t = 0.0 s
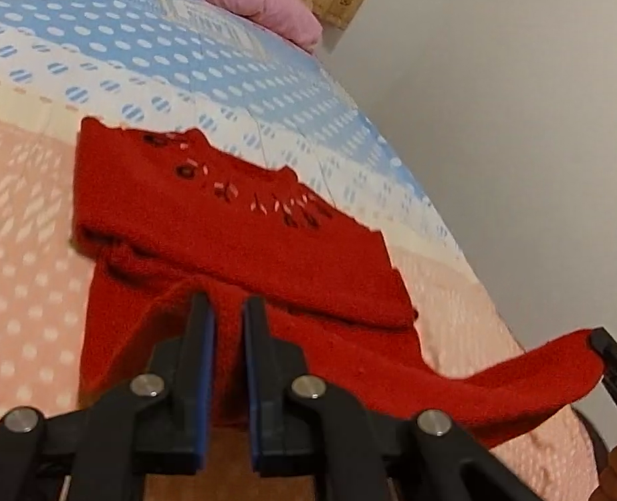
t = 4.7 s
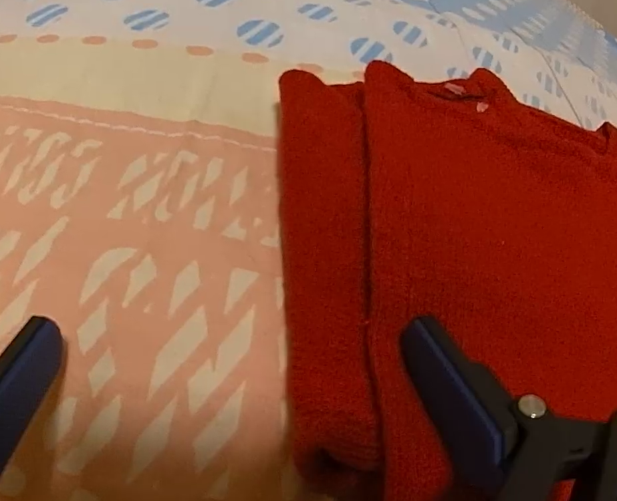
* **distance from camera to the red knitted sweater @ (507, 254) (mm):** 150
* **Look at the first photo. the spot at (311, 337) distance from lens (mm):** 146
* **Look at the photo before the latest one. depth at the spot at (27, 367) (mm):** 193
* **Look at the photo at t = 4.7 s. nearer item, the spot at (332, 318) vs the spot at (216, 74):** spot at (332, 318)
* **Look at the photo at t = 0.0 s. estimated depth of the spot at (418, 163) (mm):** 2002
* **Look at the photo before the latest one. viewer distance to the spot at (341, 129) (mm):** 896
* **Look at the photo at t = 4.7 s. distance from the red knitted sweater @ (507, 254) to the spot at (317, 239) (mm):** 78
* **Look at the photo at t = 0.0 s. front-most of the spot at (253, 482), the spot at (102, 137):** spot at (253, 482)
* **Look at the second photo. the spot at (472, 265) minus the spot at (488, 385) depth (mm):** 55
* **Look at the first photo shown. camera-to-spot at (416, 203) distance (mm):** 874
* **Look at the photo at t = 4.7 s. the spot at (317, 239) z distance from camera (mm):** 136
